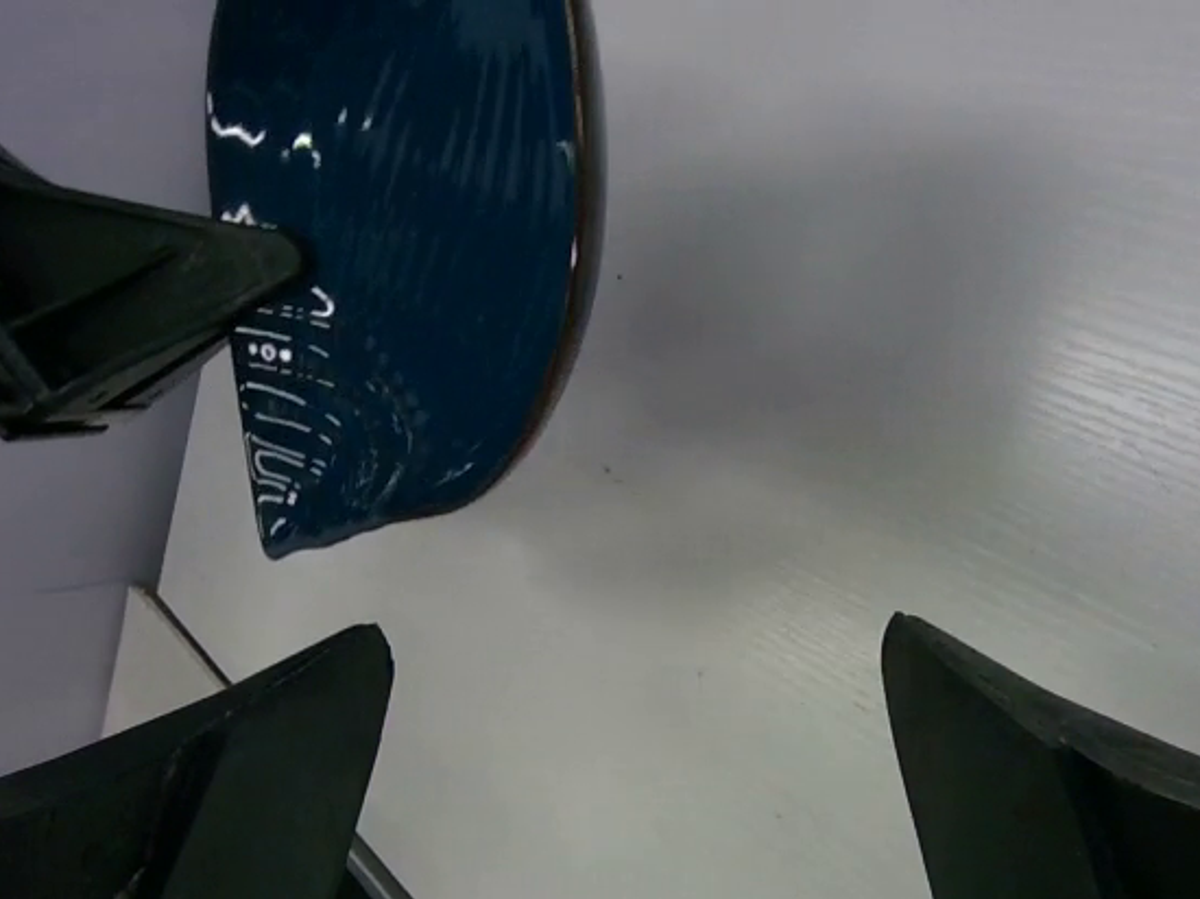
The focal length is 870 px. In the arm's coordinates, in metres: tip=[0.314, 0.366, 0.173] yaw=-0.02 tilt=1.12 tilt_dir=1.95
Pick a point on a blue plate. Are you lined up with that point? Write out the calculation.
Blue plate: pixel (422, 136)
Spot straight below the gripper: (940, 627)
Error right in the picture ≈ -0.074 m
Error up in the picture ≈ 0.124 m
Picture right, in the arm's axes = (cos(yaw), sin(yaw)) = (cos(-0.02), sin(-0.02)) = (1.000, -0.020)
Picture up, in the arm's axes = (-sin(yaw), cos(yaw)) = (0.020, 1.000)
Move = error right × picture right + error up × picture up = -0.074 × (1.000, -0.020) + 0.124 × (0.020, 1.000) = (-0.072, 0.125) m
New position = tip + move = (0.314, 0.366) + (-0.072, 0.125) = (0.242, 0.491) m
Length of the move = √((-0.072)² + 0.125²) = 0.144 m
Lined up (within 0.02 m)? 0.144 ≥ 0.02, so no
